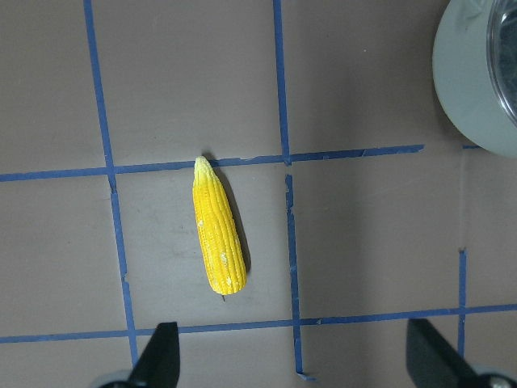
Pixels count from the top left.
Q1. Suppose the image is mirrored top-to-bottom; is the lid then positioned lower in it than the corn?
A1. yes

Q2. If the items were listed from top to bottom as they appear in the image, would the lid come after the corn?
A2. no

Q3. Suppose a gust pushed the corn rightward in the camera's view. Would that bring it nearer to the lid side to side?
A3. yes

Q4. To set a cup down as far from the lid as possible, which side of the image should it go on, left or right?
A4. left

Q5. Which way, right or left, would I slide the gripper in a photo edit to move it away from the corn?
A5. right

